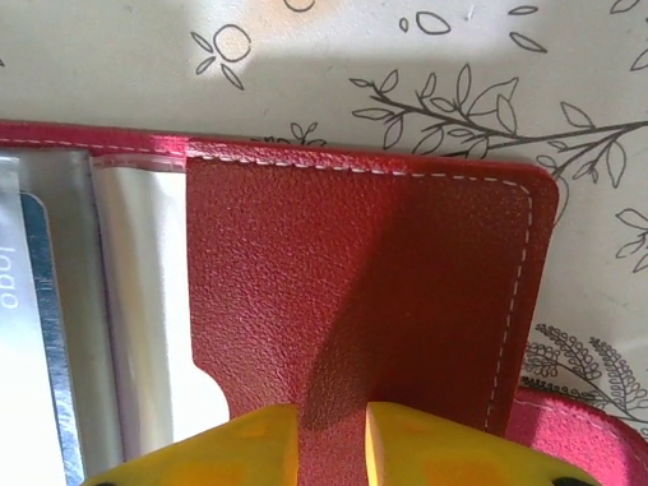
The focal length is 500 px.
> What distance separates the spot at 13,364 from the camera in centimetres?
~9.1cm
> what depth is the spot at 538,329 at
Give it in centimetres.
~8.7cm
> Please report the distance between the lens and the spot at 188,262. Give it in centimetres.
~8.8cm
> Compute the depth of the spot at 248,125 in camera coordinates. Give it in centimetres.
~8.2cm
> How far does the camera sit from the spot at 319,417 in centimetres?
~9.3cm
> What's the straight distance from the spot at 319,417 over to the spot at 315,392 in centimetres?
~0.6cm
